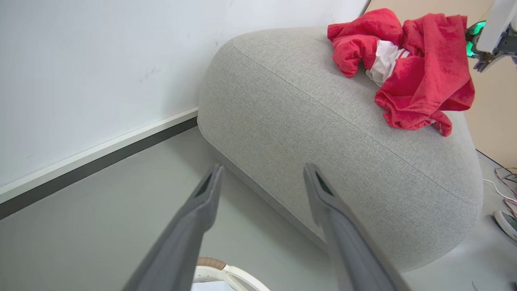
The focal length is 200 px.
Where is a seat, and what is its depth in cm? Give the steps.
Pixel: (323, 133)
Endpoints: (209, 65), (470, 229)
Size in pixels = √((470 - 209)² + (229 - 65)²) = 308 px
Actual size ≈ 51.5 cm
Distance from the camera = focal length · actual size / size in pixels = 200 · 51.5 / 308 = 33.4 cm
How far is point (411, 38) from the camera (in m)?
0.30
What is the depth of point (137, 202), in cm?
44.0
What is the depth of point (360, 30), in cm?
34.3
